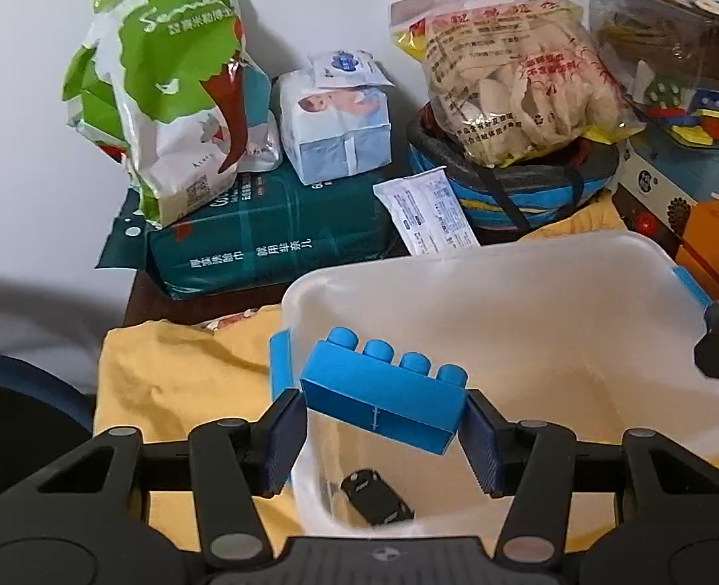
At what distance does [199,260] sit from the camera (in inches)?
20.37

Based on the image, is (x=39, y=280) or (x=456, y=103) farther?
(x=39, y=280)

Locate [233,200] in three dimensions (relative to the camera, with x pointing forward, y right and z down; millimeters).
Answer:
(512, -135, -98)

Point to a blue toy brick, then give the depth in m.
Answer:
(382,394), 0.137 m

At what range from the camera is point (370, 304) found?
332 mm

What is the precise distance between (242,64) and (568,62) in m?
0.351

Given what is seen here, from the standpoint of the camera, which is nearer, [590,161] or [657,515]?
[657,515]

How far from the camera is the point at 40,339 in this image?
0.787 meters

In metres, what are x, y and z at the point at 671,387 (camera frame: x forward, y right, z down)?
(0.307, 0.229, 0.071)

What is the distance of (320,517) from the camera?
196 mm

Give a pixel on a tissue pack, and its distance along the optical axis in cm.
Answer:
[334, 123], 47.9 cm

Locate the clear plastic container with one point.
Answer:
[613,269]

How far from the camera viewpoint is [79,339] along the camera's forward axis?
80.8 centimetres

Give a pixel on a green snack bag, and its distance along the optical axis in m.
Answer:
(169,82), 0.437 m

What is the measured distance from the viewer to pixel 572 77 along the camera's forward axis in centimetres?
46.5

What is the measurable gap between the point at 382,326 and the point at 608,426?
0.207m

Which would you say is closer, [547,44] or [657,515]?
[657,515]

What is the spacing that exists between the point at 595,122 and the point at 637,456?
1.743ft

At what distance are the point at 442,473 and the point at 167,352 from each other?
0.269 m

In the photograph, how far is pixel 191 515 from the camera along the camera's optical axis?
31.9 centimetres

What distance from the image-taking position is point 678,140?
449 mm

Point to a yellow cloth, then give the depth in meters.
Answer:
(169, 375), 0.425 meters
